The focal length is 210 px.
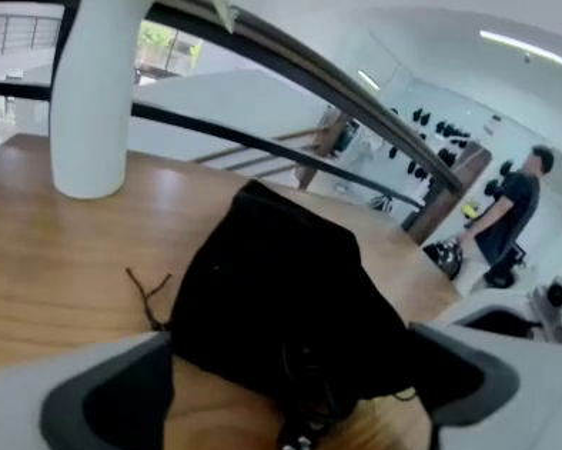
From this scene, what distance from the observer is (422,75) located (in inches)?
117.13

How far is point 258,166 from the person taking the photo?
2.099m

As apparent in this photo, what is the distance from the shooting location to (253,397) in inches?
5.83

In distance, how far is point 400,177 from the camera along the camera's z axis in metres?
3.493

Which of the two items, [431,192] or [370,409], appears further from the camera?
[431,192]

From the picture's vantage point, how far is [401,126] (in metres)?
0.619

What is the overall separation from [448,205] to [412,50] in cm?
337.9

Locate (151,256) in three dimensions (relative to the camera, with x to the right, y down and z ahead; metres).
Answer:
(-0.139, 0.034, 0.211)

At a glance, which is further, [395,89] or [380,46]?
[395,89]

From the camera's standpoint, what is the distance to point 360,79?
2.960 metres

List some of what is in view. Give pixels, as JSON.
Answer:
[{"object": "metal-pronged plug", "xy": [303, 443]}]

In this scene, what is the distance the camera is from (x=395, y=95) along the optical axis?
336.1cm

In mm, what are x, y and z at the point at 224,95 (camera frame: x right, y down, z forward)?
(-471, -1078, 1605)

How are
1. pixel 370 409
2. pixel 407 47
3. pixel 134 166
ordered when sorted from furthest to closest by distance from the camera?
pixel 407 47 > pixel 134 166 > pixel 370 409

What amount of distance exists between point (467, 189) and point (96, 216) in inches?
66.43

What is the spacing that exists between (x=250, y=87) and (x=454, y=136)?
3.330 metres

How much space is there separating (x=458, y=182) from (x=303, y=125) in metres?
1.535

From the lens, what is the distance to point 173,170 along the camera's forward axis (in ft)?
1.166
